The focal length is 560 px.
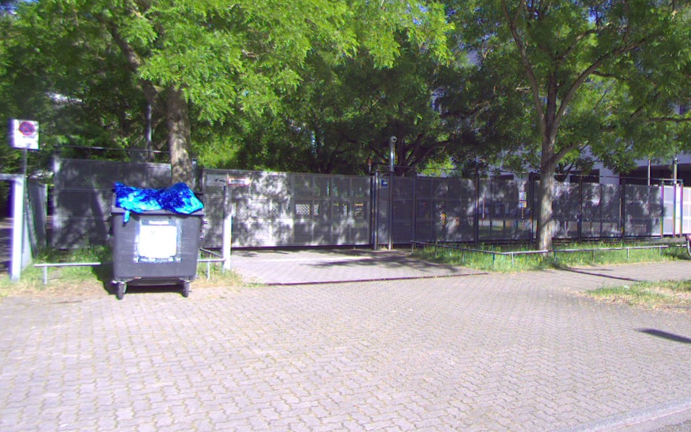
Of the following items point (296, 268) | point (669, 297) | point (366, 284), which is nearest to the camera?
point (669, 297)

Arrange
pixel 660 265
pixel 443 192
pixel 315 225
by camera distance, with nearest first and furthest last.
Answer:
1. pixel 660 265
2. pixel 315 225
3. pixel 443 192

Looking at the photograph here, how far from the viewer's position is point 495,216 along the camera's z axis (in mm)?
19109

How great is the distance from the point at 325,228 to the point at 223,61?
10.2 m

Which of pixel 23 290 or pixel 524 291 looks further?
pixel 524 291

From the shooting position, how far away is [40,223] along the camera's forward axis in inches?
545

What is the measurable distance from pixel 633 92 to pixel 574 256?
13.3 ft

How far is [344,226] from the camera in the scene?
17038 millimetres

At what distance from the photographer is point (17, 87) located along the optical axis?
1637cm

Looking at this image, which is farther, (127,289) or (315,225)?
(315,225)

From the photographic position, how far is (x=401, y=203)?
17.7 meters

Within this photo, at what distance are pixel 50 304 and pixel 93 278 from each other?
1.40 meters

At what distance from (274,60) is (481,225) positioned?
42.8ft

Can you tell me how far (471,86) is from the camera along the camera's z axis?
1842 centimetres

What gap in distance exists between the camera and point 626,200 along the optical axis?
71.7ft

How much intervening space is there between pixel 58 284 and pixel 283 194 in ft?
26.3

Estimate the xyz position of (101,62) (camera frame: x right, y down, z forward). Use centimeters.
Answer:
(-730, -449, 1783)

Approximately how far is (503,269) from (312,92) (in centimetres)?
870

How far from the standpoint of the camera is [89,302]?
768 centimetres

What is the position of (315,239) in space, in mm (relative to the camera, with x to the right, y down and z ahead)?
(-850, 662, 16598)

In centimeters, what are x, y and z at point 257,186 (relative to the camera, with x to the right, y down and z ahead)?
(-240, -80, 1598)

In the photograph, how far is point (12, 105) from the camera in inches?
693
